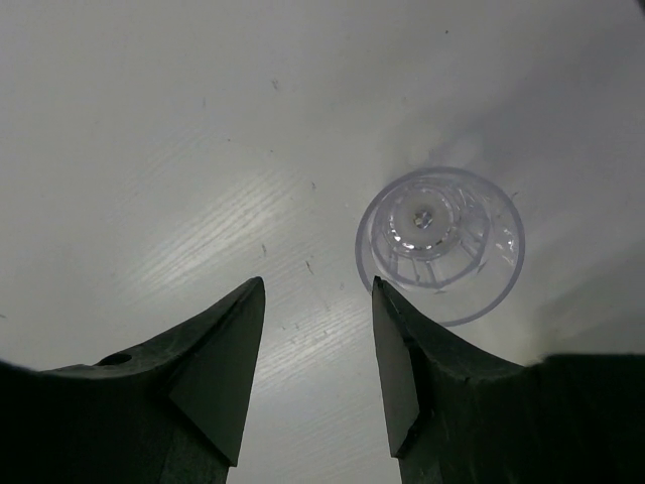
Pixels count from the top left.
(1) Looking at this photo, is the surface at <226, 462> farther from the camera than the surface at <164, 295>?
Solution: No
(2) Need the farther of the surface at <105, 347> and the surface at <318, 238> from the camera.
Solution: surface at <105, 347>
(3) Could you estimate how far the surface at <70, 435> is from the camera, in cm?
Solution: 4.8
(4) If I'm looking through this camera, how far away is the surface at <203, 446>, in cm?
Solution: 8.4
